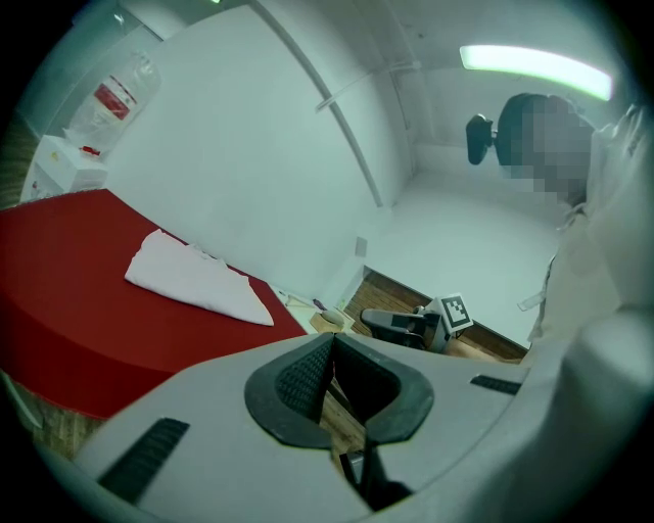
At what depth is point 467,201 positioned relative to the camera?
1.405m

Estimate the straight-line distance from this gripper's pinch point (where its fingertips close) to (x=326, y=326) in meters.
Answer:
0.853

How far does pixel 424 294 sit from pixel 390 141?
164.3 centimetres

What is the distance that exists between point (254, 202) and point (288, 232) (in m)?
0.331

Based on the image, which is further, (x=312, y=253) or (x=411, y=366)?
(x=312, y=253)

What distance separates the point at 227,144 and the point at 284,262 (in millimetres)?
881

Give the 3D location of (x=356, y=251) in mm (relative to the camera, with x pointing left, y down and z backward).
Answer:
(-298, -85, -1792)

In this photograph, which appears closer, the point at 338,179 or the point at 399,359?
the point at 399,359

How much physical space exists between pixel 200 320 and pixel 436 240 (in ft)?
6.152

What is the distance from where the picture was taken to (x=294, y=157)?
928 millimetres

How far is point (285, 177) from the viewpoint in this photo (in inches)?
37.16

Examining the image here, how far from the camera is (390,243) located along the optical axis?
1687 millimetres

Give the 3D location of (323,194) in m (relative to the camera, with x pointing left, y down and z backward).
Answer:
(0.059, -0.526, -1.206)

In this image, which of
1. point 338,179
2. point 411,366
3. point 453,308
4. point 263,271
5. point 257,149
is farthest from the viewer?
point 338,179

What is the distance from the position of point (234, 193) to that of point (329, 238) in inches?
34.72

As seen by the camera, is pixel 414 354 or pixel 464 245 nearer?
pixel 414 354

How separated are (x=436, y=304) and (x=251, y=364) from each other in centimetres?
28.0

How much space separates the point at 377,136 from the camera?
4.108 ft

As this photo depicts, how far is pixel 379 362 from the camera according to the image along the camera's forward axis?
0.067 m

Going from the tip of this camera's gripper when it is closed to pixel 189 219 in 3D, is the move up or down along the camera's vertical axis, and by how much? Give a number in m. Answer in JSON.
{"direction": "up", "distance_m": 0.271}

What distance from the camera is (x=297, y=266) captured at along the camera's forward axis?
1.303m

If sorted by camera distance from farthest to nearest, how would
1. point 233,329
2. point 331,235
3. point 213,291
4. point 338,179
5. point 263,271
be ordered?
point 331,235 > point 338,179 > point 263,271 > point 213,291 > point 233,329

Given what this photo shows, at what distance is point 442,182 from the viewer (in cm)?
167.5

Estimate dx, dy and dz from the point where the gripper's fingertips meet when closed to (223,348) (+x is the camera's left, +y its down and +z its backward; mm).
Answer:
(287, 181, -212)

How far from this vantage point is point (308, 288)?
1489 millimetres

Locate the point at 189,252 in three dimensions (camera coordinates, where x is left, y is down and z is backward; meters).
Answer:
(0.691, -0.030, -0.604)

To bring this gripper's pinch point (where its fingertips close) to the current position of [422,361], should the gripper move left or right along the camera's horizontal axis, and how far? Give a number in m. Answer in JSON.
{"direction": "right", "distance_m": 0.039}
